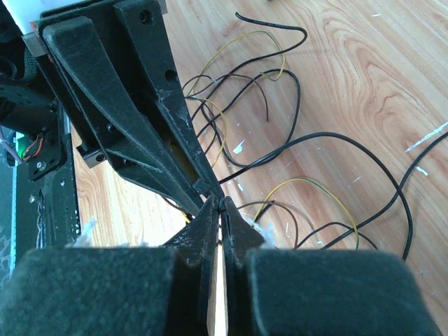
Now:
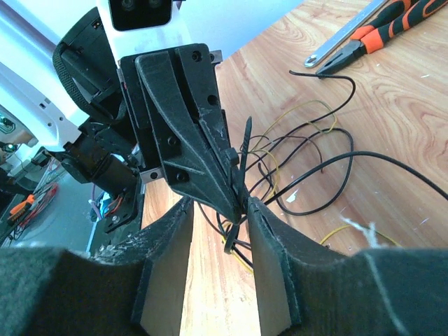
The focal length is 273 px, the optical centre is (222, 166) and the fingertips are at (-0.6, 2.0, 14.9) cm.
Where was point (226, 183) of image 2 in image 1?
[191, 186]
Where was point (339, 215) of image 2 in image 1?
[284, 170]
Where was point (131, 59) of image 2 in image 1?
[38, 31]
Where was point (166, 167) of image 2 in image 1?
[110, 155]
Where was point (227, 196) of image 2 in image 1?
[193, 199]
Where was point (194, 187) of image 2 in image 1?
[149, 175]
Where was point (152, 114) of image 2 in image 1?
[83, 102]
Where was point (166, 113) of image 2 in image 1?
[105, 108]
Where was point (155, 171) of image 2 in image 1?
[99, 154]
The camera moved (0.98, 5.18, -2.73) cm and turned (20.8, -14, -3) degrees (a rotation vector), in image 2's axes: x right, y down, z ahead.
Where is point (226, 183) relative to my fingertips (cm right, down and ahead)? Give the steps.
Same point in image 1: (191, 186)
Lens distortion: small
Without the rotation = (191, 186) rotated by (-20.8, 14, 3) degrees = (255, 294)
Shift in y = 294 - 183 = 111 px
Pixels from centre = 294 - 166 = 128 px
Depth = (focal length · move down - pixels from centre · move ahead) / shift = (273 · 5.18 - 128 · (-2.73)) / 111 = (1414.14 - (-349.44)) / 111 = 1763.58 / 111 = 15.9 cm
Right of the camera = (x - centre x) · depth / focal length = (226 - 222) · 15.9 / 273 = 0.2 cm
Down from the camera = (y - centre y) · depth / focal length = (183 - 166) · 15.9 / 273 = 1.0 cm
Offset = (right, down, depth) - fingertips = (0.2, 1.0, 15.9) - (-0.6, 2.0, 14.9) = (0.8, -1.0, 1.0) cm
Between the fingers? maybe
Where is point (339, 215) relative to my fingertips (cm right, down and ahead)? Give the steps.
Same point in image 1: (284, 170)
Lens distortion: small
Without the rotation = (284, 170) rotated by (-20.8, 14, 3) degrees = (366, 287)
Shift in y = 287 - 215 = 72 px
Pixels from centre = 287 - 166 = 121 px
Depth = (focal length · move down - pixels from centre · move ahead) / shift = (273 · 5.18 - 121 · (-2.73)) / 72 = (1414.14 - (-330.33)) / 72 = 1744.47 / 72 = 24.2 cm
Right of the camera = (x - centre x) · depth / focal length = (339 - 222) · 24.2 / 273 = 10.4 cm
Down from the camera = (y - centre y) · depth / focal length = (215 - 166) · 24.2 / 273 = 4.3 cm
Offset = (right, down, depth) - fingertips = (10.4, 4.3, 24.2) - (-0.6, 2.0, 14.9) = (11.0, 2.3, 9.3) cm
Between the fingers? no
